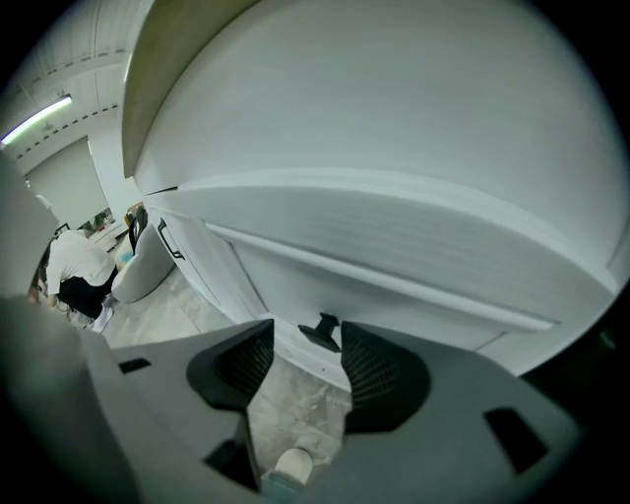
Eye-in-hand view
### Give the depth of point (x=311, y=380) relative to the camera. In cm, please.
42.4 cm.

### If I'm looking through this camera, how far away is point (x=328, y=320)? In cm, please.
11.2 cm.

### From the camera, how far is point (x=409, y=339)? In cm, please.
5.4 cm.

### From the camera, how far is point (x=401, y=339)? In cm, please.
5.5 cm.

